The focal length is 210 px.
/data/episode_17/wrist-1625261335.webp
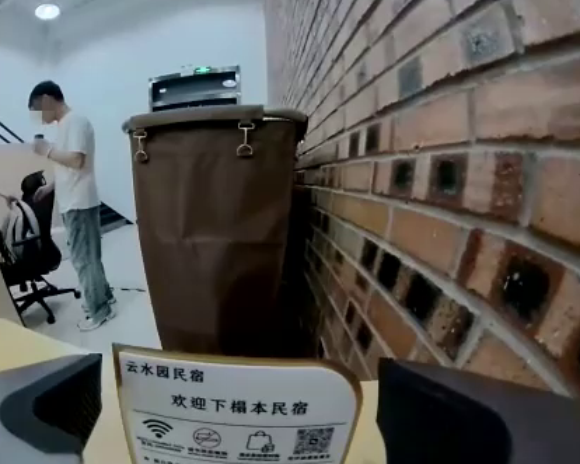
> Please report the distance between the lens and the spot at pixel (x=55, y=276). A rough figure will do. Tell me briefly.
Somewhere near 137 cm.
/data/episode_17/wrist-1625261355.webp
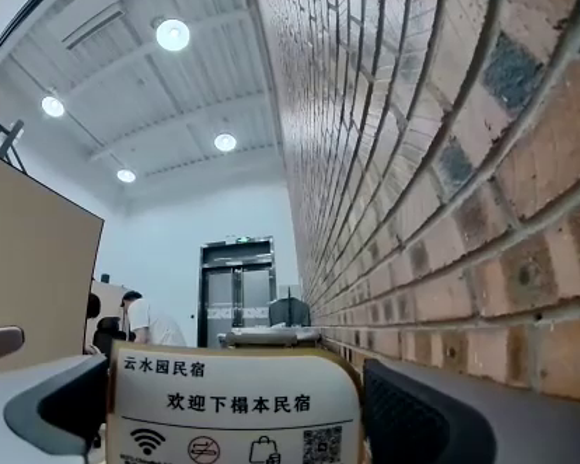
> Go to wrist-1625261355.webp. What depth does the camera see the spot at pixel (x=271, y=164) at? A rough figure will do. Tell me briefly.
Approximately 577 cm.
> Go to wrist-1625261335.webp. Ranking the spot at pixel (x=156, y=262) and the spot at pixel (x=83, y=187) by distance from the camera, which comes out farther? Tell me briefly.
It's the spot at pixel (x=83, y=187).
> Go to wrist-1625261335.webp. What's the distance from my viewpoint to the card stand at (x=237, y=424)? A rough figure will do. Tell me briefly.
Approximately 7 cm.
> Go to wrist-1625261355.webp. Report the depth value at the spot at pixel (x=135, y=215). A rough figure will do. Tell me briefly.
It's roughly 528 cm from the lens.
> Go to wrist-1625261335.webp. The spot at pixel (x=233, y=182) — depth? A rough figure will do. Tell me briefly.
Approximately 40 cm.
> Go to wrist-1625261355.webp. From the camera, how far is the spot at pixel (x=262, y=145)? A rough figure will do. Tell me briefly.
The depth is 578 cm.
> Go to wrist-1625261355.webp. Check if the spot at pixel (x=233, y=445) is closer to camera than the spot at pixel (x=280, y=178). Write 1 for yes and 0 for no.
1
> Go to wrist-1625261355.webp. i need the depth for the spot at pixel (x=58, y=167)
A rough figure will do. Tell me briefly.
305 cm.
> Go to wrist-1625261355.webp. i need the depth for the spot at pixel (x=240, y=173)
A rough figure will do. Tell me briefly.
The spot at pixel (x=240, y=173) sits about 570 cm away.
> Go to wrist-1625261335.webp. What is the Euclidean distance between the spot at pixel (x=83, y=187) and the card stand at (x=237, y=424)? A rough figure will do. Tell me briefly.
They're about 141 cm apart.
